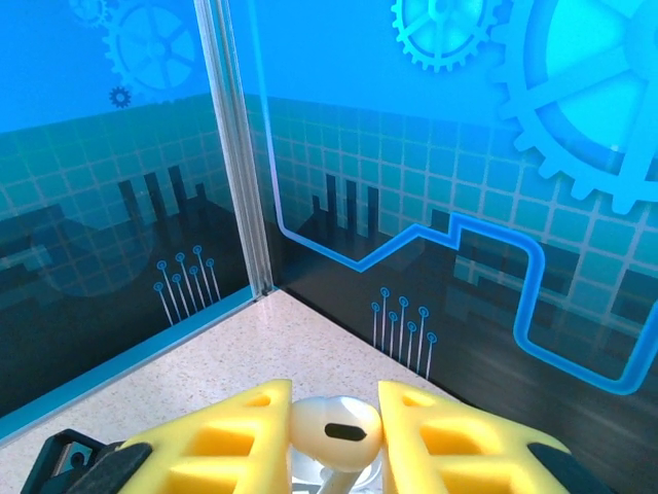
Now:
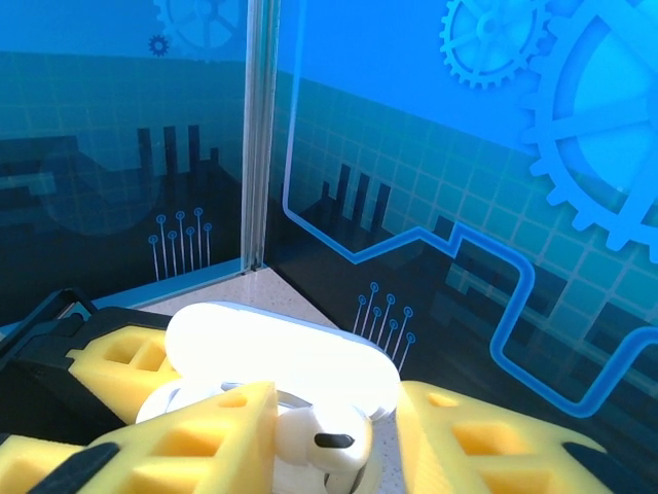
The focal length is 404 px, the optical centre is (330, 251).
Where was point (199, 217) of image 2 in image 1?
[200, 255]
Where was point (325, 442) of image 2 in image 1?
moved
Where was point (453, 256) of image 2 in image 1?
[456, 248]
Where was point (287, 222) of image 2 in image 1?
[287, 242]
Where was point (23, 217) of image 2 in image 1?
[25, 294]
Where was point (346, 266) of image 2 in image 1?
[353, 275]
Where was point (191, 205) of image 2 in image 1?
[189, 244]
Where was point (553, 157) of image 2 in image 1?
[537, 128]
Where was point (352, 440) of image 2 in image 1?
moved
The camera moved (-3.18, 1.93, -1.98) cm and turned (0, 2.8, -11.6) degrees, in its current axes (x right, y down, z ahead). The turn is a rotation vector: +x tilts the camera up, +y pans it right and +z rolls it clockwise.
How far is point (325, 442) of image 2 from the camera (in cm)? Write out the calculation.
Match in image 1: it moved, so can't triangulate
Depth by eye ≈ 8.6 cm
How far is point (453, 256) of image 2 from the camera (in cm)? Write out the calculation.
Match in image 1: (456, 248)
Lens distortion: small
Without the rotation = (456, 248) rotated by (0, -2.8, 11.6) degrees = (433, 271)
Shift in x = 433 - 453 = -20 px
Pixels from centre = 433 - 330 = 103 px
Depth = (focal length · move right - pixels from centre · move ahead) / shift = (404 · (-3.18) - 103 · (-1.98)) / (-20) = (-1284.72 - (-203.94)) / (-20) = -1080.78 / (-20) = 54.0 cm
